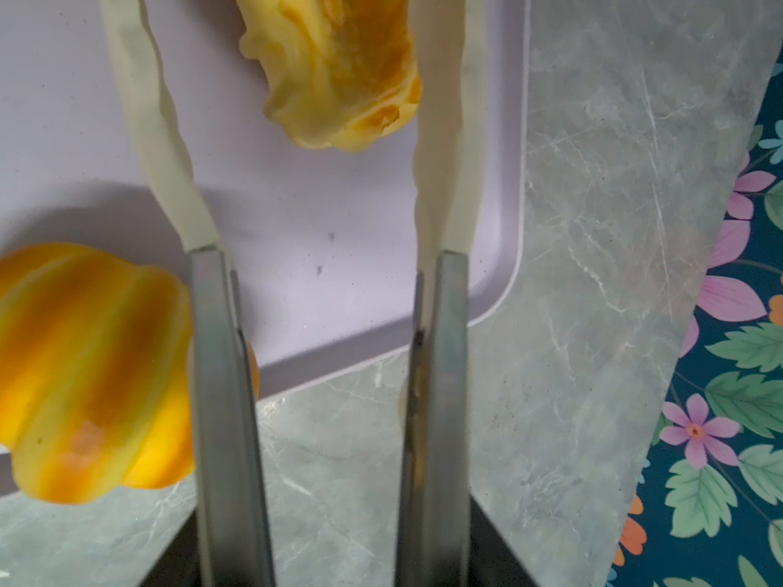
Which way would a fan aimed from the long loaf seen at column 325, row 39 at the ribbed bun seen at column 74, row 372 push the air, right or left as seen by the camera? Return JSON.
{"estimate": "left"}
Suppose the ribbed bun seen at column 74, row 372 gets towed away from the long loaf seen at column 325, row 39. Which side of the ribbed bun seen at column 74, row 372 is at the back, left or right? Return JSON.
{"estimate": "right"}
